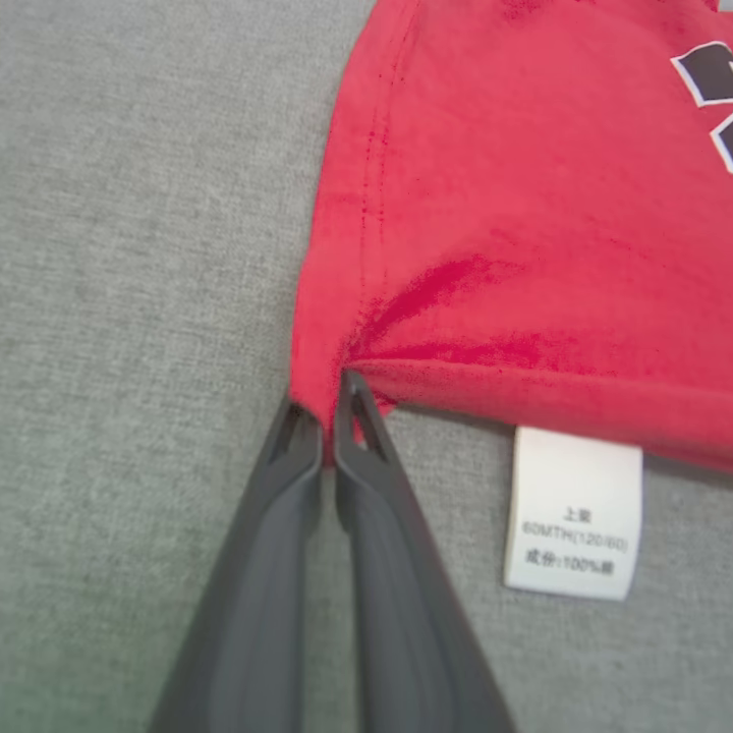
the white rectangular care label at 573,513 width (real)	28mm
